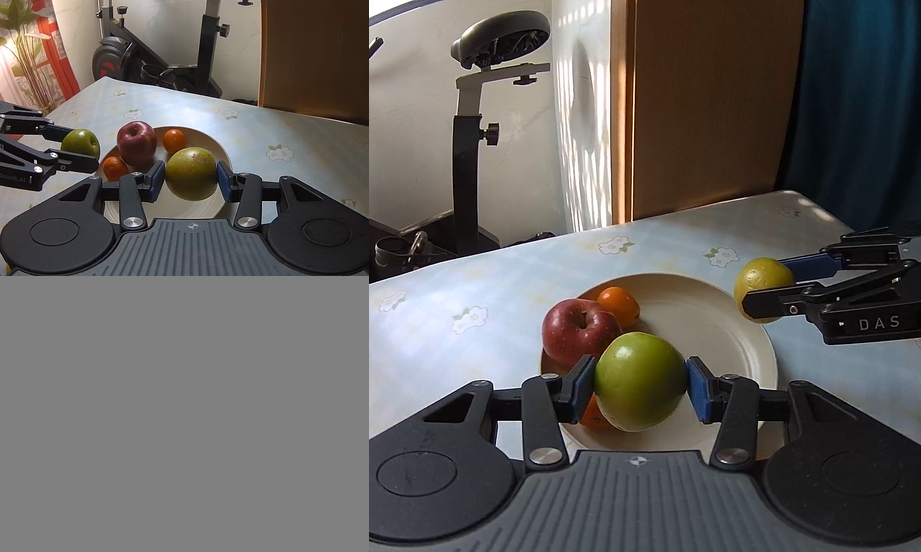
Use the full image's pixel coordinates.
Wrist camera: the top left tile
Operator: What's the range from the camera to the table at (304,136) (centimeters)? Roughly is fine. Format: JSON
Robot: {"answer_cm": 30}
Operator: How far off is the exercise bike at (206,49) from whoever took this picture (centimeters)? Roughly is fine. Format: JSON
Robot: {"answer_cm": 74}
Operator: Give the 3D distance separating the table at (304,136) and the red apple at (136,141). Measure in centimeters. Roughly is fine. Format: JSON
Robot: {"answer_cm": 28}
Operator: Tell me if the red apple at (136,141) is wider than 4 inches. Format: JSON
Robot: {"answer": false}
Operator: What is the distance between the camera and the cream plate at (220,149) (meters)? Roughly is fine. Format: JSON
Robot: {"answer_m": 0.27}
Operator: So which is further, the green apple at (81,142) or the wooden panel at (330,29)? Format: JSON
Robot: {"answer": "wooden panel"}
